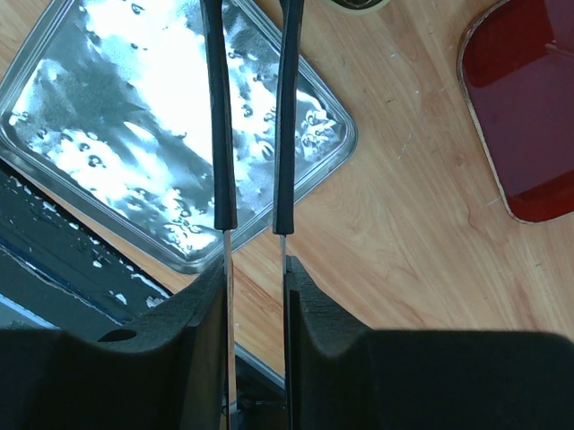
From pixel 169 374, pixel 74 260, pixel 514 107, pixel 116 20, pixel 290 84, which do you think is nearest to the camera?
pixel 169 374

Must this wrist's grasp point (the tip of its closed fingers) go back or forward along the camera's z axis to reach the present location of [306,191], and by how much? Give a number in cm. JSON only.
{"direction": "forward", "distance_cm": 13.4}

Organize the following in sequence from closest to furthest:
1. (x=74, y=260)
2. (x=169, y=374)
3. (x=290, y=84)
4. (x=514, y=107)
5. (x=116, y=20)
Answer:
(x=169, y=374) → (x=290, y=84) → (x=116, y=20) → (x=514, y=107) → (x=74, y=260)

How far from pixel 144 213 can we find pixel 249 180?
87 millimetres

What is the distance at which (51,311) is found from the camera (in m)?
0.353

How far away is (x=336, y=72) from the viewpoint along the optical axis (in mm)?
238

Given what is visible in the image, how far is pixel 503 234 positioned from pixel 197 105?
0.856 feet

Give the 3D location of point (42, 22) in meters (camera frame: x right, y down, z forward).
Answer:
(-0.140, -0.110, 0.213)

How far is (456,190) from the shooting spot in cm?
29.3

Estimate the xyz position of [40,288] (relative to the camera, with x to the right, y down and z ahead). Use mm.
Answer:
(-221, 66, 336)

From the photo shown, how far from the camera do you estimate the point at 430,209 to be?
30.3cm

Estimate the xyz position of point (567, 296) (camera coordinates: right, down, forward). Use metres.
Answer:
(0.263, 0.077, 0.369)

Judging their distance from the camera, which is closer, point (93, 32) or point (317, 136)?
point (93, 32)

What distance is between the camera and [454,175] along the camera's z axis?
0.937ft

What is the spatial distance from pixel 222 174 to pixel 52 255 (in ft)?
0.872

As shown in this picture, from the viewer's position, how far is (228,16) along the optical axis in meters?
0.215

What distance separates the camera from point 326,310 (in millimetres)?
90

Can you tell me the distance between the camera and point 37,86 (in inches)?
9.18

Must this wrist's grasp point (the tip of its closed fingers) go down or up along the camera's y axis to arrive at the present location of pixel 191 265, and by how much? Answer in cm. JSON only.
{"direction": "down", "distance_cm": 2.4}

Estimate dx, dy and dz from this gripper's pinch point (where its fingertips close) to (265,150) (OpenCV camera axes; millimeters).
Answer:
(-4, -63, 117)

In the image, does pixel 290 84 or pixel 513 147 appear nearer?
pixel 290 84

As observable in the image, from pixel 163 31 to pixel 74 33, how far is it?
0.052 metres

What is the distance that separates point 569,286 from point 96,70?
426 mm

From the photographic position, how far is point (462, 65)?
235 millimetres

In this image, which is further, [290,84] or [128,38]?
[128,38]

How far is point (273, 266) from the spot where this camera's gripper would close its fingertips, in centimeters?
18.6

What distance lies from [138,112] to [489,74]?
22.2 cm
